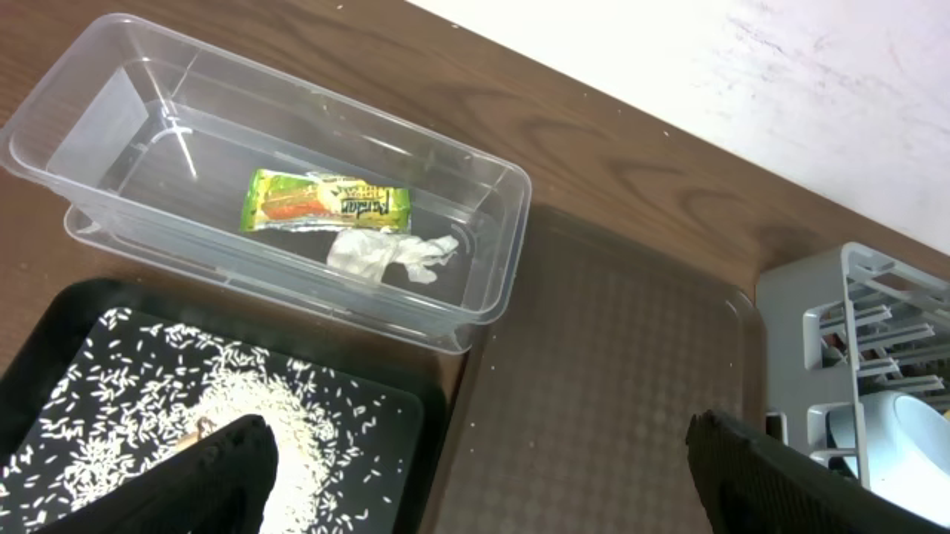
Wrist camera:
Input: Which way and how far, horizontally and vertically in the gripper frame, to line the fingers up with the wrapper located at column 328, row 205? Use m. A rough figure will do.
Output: left 0.13 m, down 0.06 m
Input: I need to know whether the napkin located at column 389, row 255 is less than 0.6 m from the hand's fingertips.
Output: yes
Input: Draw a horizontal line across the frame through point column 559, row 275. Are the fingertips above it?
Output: no
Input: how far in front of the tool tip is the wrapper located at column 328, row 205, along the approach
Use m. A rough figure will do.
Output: ~0.32 m
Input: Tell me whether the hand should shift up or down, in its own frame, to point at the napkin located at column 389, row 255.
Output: down
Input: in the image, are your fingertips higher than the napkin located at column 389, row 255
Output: no
